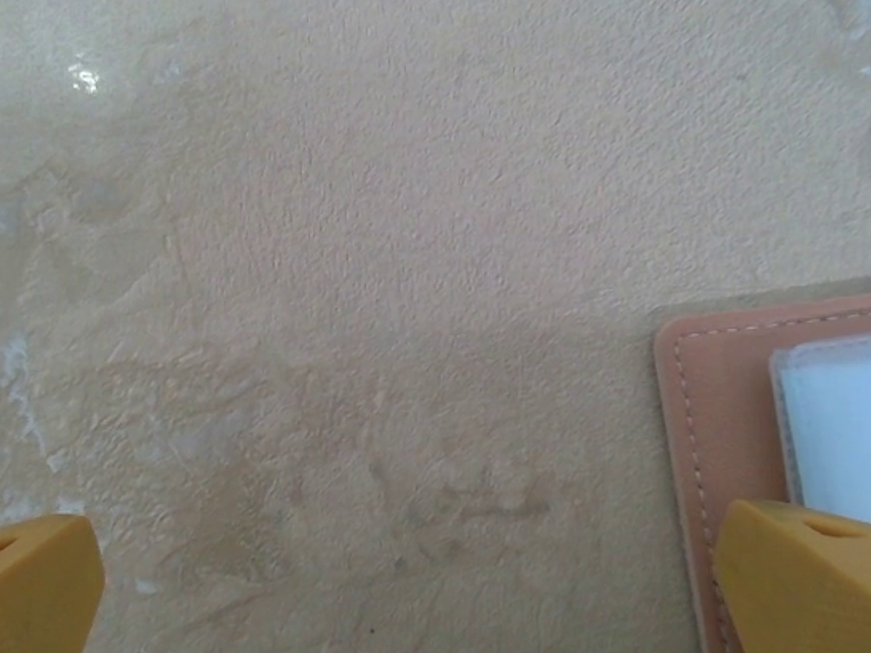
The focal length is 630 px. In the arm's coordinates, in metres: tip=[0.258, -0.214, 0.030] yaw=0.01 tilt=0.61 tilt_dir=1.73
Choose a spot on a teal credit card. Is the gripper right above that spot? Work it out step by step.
Teal credit card: at (844, 390)
Spot straight below the gripper: (410, 515)
Offset right in the image ~ 0.069 m
Offset up in the image ~ 0.022 m
Image right, in the arm's axes = (cos(yaw), sin(yaw)) = (cos(0.01), sin(0.01)) = (1.000, 0.010)
Image up, in the arm's axes = (-sin(yaw), cos(yaw)) = (-0.010, 1.000)
Move = offset right * image right + offset up * image up = 0.069 * (1.000, 0.010) + 0.022 * (-0.010, 1.000) = (0.069, 0.023) m
New position = tip + move = (0.258, -0.214) + (0.069, 0.023) = (0.327, -0.191) m
Length of the move = sqrt(0.069**2 + 0.023**2) = 0.073 m
Lined up (within 0.02 m)? 0.073 >= 0.02, so no
